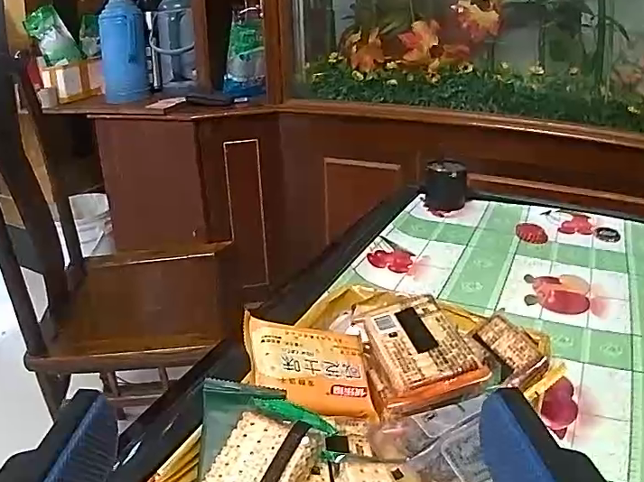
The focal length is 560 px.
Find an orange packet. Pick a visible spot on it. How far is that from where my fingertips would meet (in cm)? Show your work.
Where the fingertips would meet: at (296, 391), depth ≈ 13.1 cm
Orange packet: at (310, 367), depth ≈ 36.9 cm
Forward = object depth - fingertip depth = 36.9 - 13.1 = 23.8 cm
Right of the fingertips ≈ 0.9 cm
Down from the fingertips ≈ 4.7 cm
Total distance = √(forward² + right² + down²) = √(23.8² + 0.9² + 4.7²) = 24.3 cm
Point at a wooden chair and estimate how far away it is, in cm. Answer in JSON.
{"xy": [107, 277], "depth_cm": 117.2}
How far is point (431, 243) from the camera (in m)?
0.656
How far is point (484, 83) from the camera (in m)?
1.349
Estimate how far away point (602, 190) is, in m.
1.249
